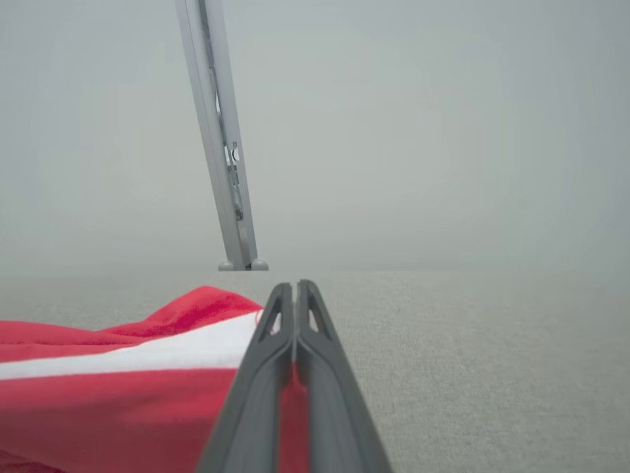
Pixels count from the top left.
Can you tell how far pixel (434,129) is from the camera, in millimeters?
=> 576 millimeters
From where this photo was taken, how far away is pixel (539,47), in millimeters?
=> 508 millimeters
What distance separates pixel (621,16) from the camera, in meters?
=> 0.478 meters
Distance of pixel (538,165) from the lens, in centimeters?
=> 58.1 centimeters
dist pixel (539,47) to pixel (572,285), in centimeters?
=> 36.9 centimeters
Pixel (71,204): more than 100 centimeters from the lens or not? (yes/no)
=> no
